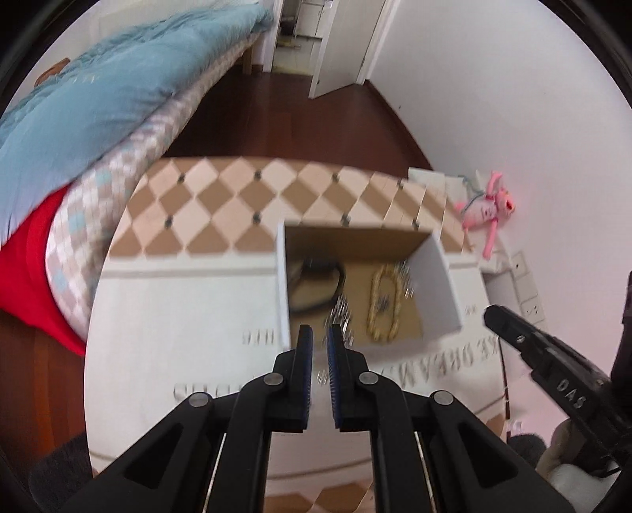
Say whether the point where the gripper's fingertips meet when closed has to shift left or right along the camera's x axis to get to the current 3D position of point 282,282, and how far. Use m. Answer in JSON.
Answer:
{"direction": "left", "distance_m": 0.028}

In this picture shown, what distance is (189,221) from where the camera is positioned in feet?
0.918

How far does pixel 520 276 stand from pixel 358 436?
827 mm

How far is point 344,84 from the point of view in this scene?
160.4 cm

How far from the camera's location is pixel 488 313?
0.473ft

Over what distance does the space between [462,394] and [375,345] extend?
0.493 ft

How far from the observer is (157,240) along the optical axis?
10.16 inches

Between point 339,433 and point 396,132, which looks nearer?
point 339,433

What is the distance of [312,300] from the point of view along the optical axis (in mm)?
266

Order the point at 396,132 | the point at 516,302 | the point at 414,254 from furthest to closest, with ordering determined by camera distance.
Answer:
the point at 396,132, the point at 516,302, the point at 414,254

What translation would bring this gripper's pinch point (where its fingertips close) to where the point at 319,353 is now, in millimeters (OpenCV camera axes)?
(2, 54, 110)

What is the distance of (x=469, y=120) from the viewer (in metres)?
0.785

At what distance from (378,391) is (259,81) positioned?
6.881ft

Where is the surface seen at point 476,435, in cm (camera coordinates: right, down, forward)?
(4.1, 4.4, 4.2)

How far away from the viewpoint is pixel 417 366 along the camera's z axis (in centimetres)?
25.5

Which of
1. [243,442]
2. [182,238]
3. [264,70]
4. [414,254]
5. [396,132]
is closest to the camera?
[243,442]

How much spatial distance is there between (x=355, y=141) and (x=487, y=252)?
3.015ft

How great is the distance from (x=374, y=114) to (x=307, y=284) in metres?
1.710

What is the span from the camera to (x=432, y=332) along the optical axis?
0.840 ft

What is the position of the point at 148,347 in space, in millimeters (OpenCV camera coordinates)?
(-180, 84, 201)

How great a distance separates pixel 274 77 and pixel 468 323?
2.166 m

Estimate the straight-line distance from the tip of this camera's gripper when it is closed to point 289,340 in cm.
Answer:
5.1

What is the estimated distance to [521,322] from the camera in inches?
4.79

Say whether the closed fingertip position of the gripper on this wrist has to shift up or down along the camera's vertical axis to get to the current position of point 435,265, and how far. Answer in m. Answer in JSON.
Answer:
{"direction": "up", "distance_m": 0.038}

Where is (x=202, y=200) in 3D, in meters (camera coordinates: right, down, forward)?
(-0.159, -0.093, 0.298)

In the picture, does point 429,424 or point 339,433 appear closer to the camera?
point 429,424

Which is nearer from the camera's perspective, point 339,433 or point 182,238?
point 339,433
